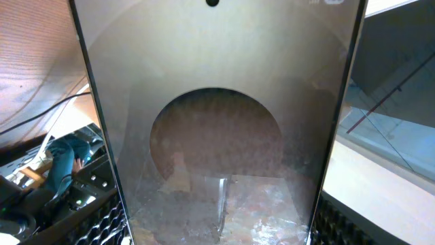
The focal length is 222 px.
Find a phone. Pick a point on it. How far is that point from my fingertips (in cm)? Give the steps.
Where the fingertips would meet: at (217, 201), depth ≈ 9.5 cm
Phone: at (217, 122), depth ≈ 7.7 cm
Forward = object depth − fingertip depth = 7.7 − 9.5 = -1.8 cm
Right of the fingertips ≈ 0.0 cm
Down from the fingertips ≈ -3.4 cm
Total distance = √(forward² + right² + down²) = √((-1.8)² + 0.0² + (-3.4)²) = 3.8 cm
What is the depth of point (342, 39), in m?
0.064
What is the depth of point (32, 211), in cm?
38.6
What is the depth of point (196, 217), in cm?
9.2
